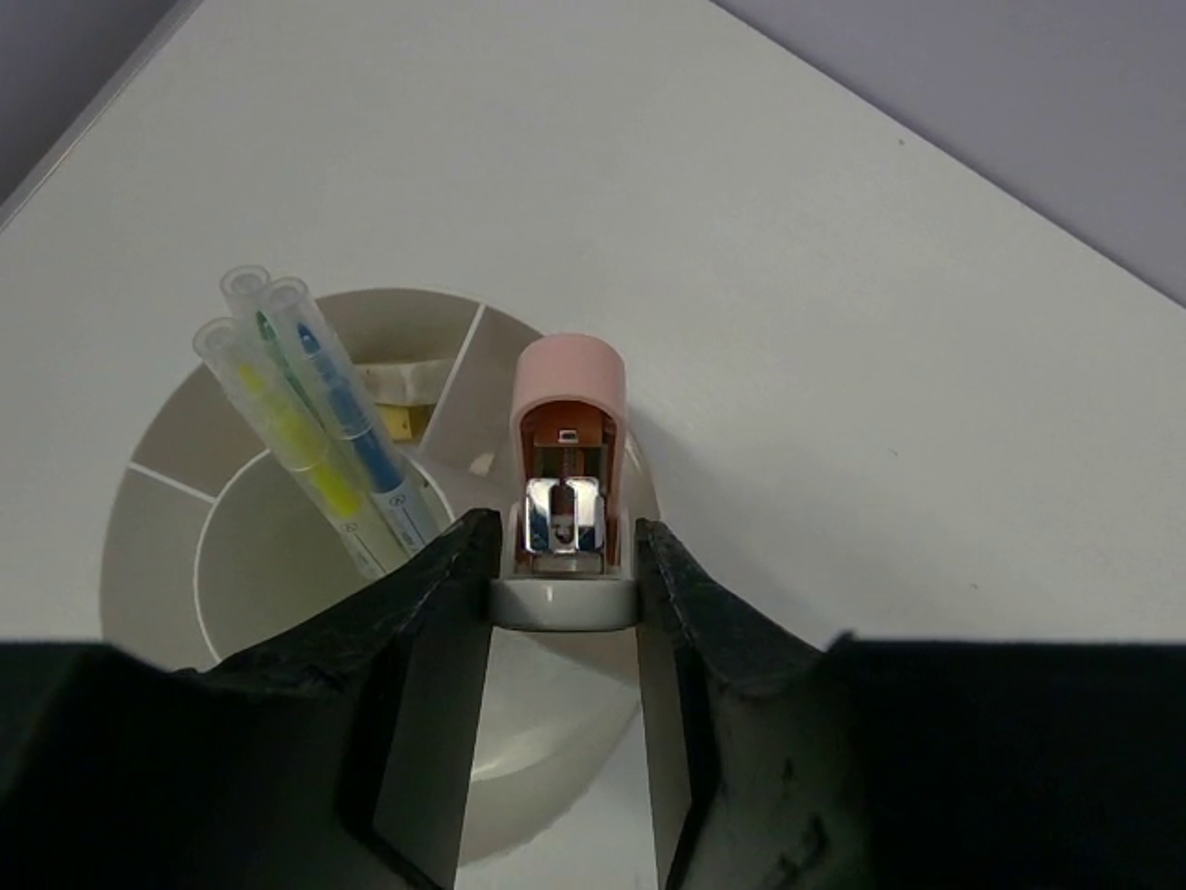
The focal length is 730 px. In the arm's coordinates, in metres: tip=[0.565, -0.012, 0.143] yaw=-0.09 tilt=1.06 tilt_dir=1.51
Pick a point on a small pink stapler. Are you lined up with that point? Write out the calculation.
Small pink stapler: at (569, 399)
Where the gripper would land if lowered straight down: (563, 533)
Error right in the picture ≈ 0.003 m
Error up in the picture ≈ 0.022 m
Picture right, in the arm's axes = (cos(yaw), sin(yaw)) = (cos(-0.09), sin(-0.09)) = (0.996, -0.090)
Picture up, in the arm's axes = (-sin(yaw), cos(yaw)) = (0.090, 0.996)
Move = error right × picture right + error up × picture up = 0.003 × (0.996, -0.090) + 0.022 × (0.090, 0.996) = (0.005, 0.022) m
Goal = tip + move = (0.565, -0.012) + (0.005, 0.022) = (0.570, 0.010) m
Distance to move = √(0.005² + 0.022²) = 0.023 m
Lined up (within 0.02 m)? 0.023 ≥ 0.02, so no
